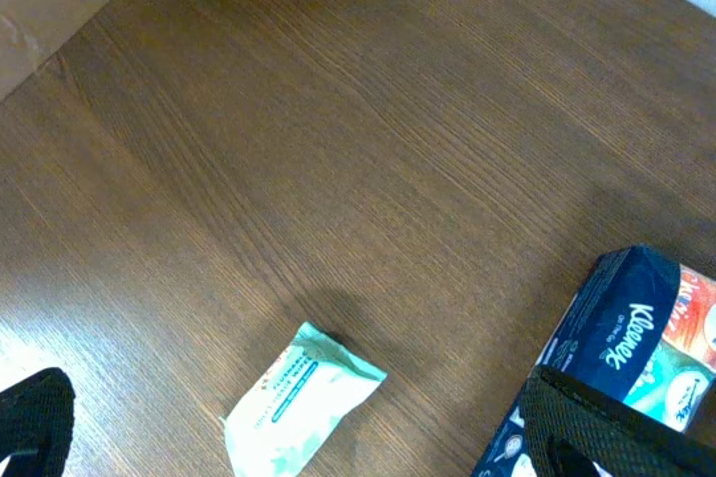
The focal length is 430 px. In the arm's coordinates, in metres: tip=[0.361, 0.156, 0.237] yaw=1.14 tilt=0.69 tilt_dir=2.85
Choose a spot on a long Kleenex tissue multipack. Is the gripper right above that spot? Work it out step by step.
Long Kleenex tissue multipack: pixel (641, 342)
Spot straight below the gripper: (344, 356)
Error right in the picture ≈ 0.180 m
Error up in the picture ≈ 0.011 m
Picture right, in the arm's axes = (cos(yaw), sin(yaw)) = (cos(1.14), sin(1.14)) = (0.418, 0.909)
Picture up, in the arm's axes = (-sin(yaw), cos(yaw)) = (-0.909, 0.418)
Move = error right · picture right + error up · picture up = 0.180 · (0.418, 0.909) + 0.011 · (-0.909, 0.418) = (0.065, 0.168) m
Goal = tip + move = (0.361, 0.156) + (0.065, 0.168) = (0.426, 0.324) m
Distance to move = √(0.065² + 0.168²) = 0.180 m
Lined up (within 0.02 m)? 0.180 ≥ 0.02, so no
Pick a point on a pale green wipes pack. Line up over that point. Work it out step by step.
Pale green wipes pack: pixel (320, 379)
Spot straight below the gripper: (344, 356)
Error right in the picture ≈ -0.016 m
Error up in the picture ≈ -0.015 m
Picture right, in the arm's axes = (cos(yaw), sin(yaw)) = (cos(1.14), sin(1.14)) = (0.418, 0.909)
Picture up, in the arm's axes = (-sin(yaw), cos(yaw)) = (-0.909, 0.418)
Move = error right · picture right + error up · picture up = -0.016 · (0.418, 0.909) + (-0.015) · (-0.909, 0.418) = (0.007, -0.021) m
Goal = tip + move = (0.361, 0.156) + (0.007, -0.021) = (0.368, 0.135) m
Distance to move = √(0.007² + (-0.021)²) = 0.022 m
Already lined up (within 0.02 m)? 0.022 ≥ 0.02, so no
